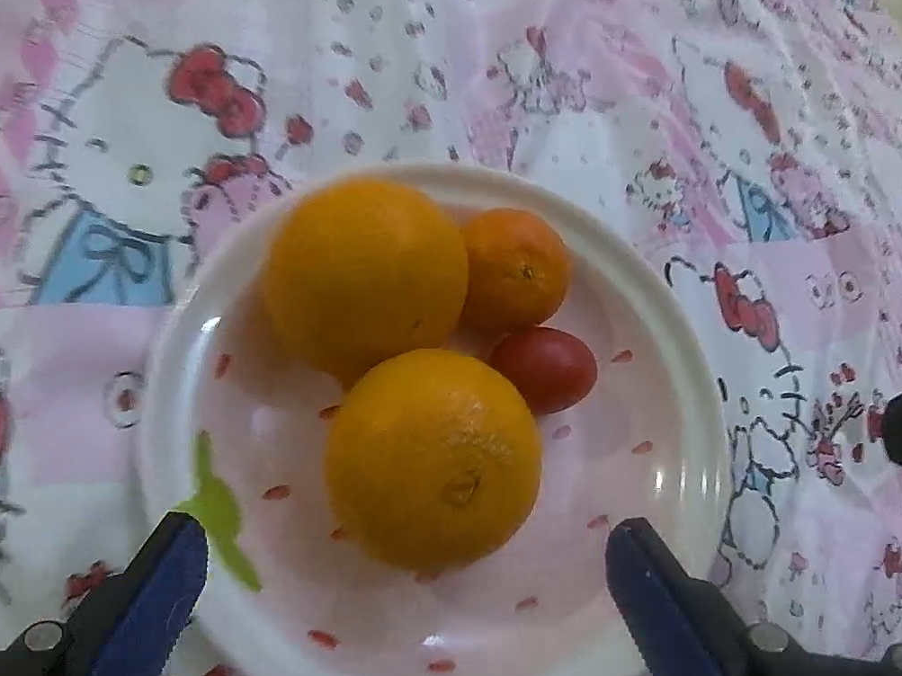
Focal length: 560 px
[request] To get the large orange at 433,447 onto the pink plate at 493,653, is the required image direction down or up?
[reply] down
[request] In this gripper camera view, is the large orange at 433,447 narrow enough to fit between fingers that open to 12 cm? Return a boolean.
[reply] true
